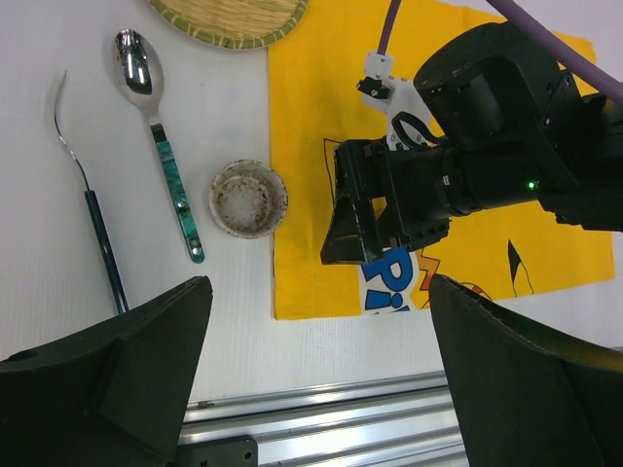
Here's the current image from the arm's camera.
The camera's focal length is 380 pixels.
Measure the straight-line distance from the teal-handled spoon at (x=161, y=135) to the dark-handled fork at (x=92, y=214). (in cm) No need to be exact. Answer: It comes to 9cm.
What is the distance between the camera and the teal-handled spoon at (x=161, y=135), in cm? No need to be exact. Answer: Around 34cm.
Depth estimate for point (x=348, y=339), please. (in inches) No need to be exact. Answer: It's about 16in away.
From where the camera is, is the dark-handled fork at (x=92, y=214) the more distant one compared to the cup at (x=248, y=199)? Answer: No.
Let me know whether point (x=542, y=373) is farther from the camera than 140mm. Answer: No.
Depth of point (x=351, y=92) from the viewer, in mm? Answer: The depth is 426mm.
